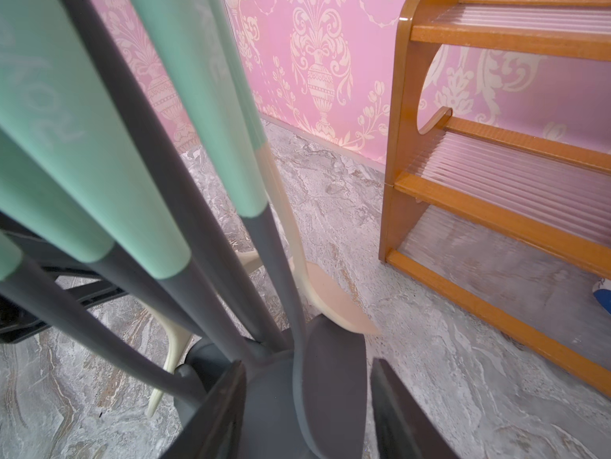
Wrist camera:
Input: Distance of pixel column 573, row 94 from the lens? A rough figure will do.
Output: The camera is 30 centimetres from pixel column 573, row 94.
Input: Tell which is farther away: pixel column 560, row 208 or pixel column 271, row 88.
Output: Pixel column 271, row 88 is the more distant one.
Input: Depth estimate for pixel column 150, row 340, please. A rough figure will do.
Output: About 39 centimetres from the camera.
